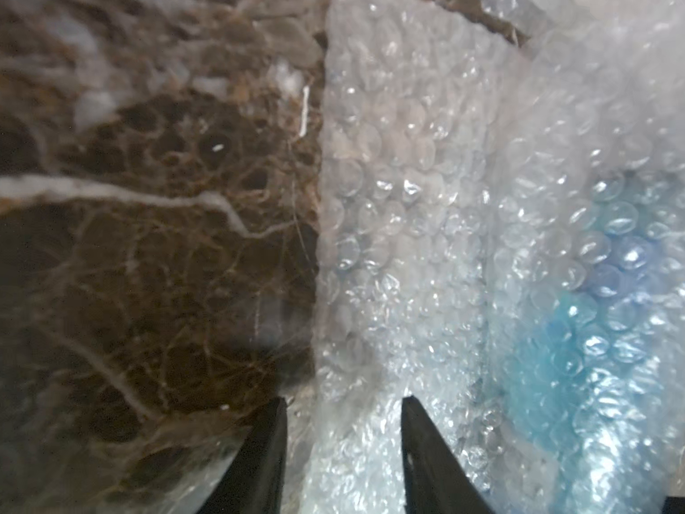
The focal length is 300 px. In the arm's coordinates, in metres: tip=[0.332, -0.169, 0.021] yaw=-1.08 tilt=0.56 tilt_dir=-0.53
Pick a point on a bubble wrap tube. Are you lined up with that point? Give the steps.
Bubble wrap tube: pixel (589, 264)
Where the gripper would land: (327, 393)
Error right in the picture ≈ 0.079 m
Error up in the picture ≈ 0.042 m
Picture right, in the arm's axes = (cos(yaw), sin(yaw)) = (cos(-1.08), sin(-1.08)) = (0.471, -0.882)
Picture up, in the arm's axes = (-sin(yaw), cos(yaw)) = (0.882, 0.471)
Move = error right × picture right + error up × picture up = 0.079 × (0.471, -0.882) + 0.042 × (0.882, 0.471) = (0.074, -0.050) m
New position = tip + move = (0.332, -0.169) + (0.074, -0.050) = (0.406, -0.219) m
Length of the move = √(0.074² + (-0.050)²) = 0.089 m
Lined up (within 0.02 m)? 0.089 ≥ 0.02, so no
